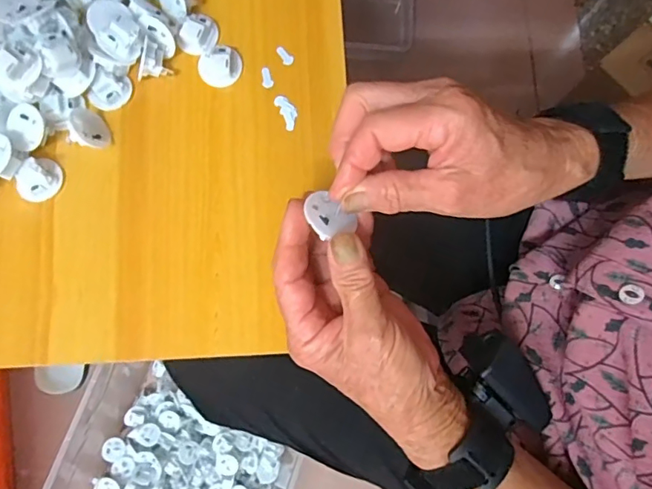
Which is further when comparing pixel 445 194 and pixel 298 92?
pixel 298 92

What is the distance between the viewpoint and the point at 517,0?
102.1 cm

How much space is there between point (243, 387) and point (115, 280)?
0.407 feet

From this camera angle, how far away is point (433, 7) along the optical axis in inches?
39.70

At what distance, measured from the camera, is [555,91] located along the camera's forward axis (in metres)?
1.008

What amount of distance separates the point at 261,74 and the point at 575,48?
2.732 ft

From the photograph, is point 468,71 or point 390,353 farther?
point 468,71

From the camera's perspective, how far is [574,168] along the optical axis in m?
0.280

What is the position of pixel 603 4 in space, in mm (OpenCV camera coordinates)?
(551, -475, 1011)

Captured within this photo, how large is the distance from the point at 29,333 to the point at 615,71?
0.684 m

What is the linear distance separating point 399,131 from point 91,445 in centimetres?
73.4

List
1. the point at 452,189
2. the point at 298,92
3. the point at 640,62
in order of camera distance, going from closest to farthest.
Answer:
the point at 452,189
the point at 298,92
the point at 640,62

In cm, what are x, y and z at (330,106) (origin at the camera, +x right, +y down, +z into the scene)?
(0.3, -10.6, 39.3)

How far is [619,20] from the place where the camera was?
3.295 feet

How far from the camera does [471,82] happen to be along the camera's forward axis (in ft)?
3.248

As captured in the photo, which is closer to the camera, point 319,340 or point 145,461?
point 319,340

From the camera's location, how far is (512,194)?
272 millimetres

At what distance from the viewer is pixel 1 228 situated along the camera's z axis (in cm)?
36.8

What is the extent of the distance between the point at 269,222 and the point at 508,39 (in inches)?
33.20

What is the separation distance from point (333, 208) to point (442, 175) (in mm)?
65

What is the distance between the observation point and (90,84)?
373 millimetres

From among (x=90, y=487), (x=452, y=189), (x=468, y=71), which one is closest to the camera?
(x=452, y=189)

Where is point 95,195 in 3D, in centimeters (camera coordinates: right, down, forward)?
(-17.0, -3.6, 37.5)
